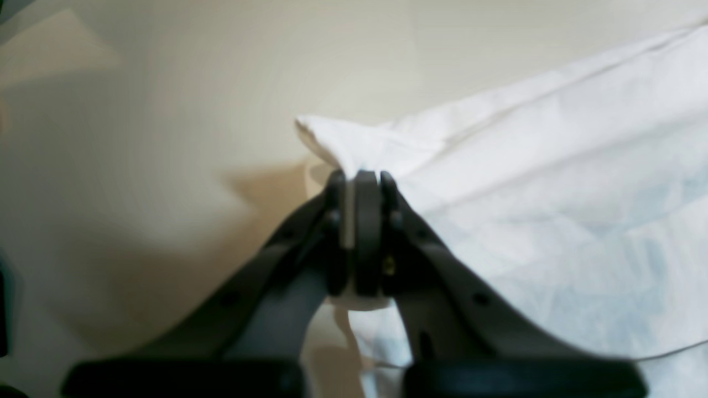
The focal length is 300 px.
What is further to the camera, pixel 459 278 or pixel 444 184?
pixel 444 184

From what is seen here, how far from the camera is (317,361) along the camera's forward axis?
202 millimetres

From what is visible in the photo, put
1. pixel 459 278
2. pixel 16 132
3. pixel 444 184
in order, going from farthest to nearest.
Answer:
pixel 16 132, pixel 444 184, pixel 459 278

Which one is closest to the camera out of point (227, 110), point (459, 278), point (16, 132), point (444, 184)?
point (459, 278)

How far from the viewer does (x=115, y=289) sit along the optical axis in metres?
0.263

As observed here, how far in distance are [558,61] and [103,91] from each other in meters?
0.325

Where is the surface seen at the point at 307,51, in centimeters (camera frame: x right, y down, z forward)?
(-3.2, -9.3, 18.5)

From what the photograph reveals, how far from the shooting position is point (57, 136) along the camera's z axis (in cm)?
26.8

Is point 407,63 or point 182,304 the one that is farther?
point 182,304

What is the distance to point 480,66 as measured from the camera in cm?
15.0

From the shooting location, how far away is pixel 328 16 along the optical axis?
0.583 feet

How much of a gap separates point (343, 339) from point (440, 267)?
0.142 meters

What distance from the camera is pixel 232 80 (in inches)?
8.10

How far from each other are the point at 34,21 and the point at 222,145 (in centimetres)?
25.2

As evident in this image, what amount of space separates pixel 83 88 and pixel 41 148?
8.1 centimetres

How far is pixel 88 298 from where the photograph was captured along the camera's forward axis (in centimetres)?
27.4

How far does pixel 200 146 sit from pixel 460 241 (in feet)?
0.626

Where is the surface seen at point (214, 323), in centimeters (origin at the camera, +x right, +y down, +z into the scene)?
(-2.7, 2.3, 5.6)

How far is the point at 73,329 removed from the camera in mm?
284

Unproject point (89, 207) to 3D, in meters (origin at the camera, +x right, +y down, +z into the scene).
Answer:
(-0.238, 0.005, 0.262)

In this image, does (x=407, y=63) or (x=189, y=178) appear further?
(x=189, y=178)

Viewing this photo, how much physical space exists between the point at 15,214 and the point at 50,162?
0.081m

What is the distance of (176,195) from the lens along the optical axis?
230mm
